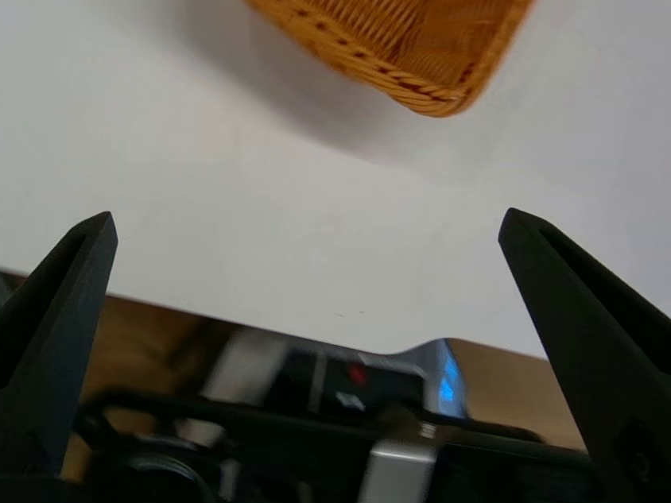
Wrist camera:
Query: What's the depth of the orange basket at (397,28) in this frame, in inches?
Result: Roughly 14.1 inches.
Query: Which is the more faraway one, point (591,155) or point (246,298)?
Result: Point (591,155) is deeper.
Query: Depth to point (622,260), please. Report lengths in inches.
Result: Maybe 17.5 inches.
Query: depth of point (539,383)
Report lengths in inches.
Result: 18.3 inches.
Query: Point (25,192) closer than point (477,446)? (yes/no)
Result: yes
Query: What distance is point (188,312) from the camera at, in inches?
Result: I'd say 13.3 inches.
